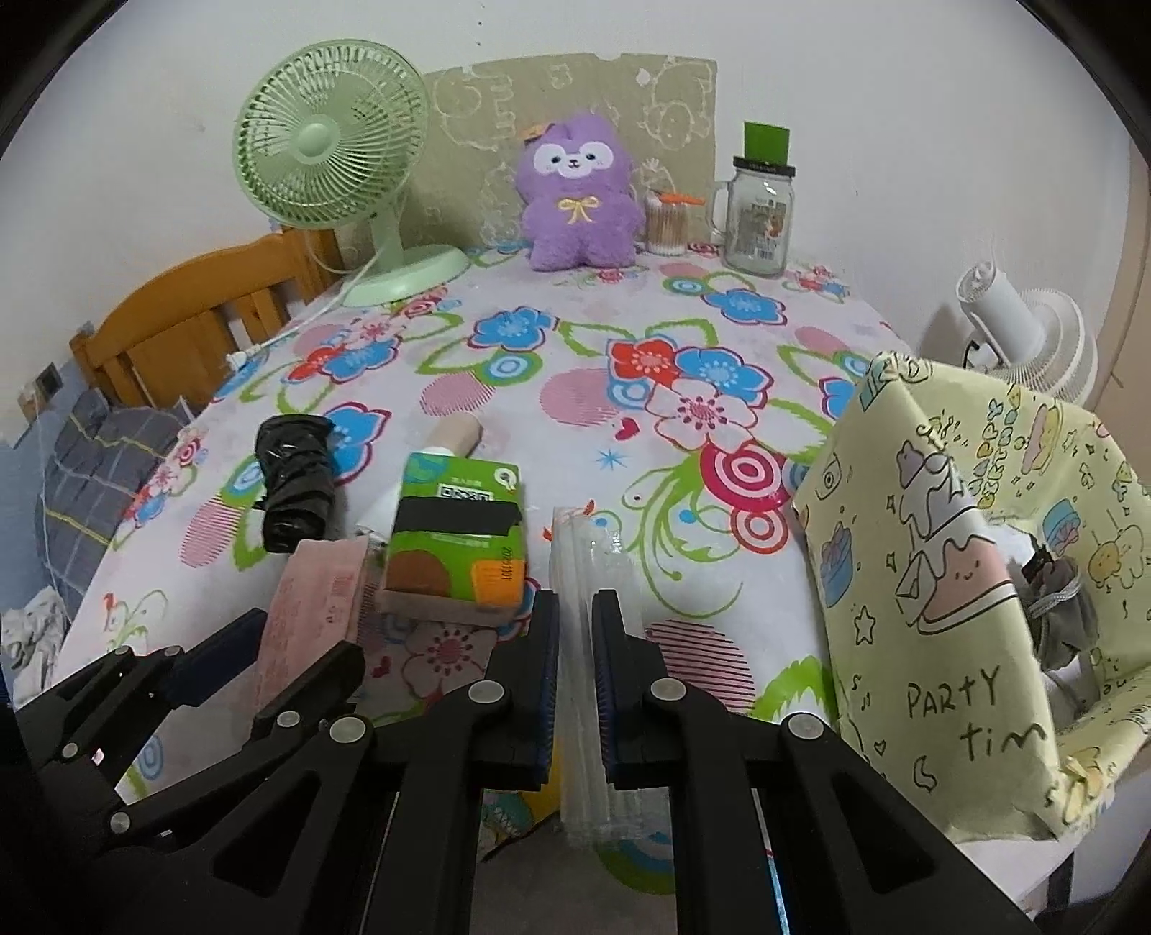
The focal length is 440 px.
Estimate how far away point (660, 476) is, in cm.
23.0
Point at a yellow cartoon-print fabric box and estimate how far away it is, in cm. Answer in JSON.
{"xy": [936, 452], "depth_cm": 9.2}
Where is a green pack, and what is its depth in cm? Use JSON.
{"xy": [457, 566], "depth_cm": 16.4}
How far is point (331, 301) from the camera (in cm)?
47.6
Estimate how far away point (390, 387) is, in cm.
31.1
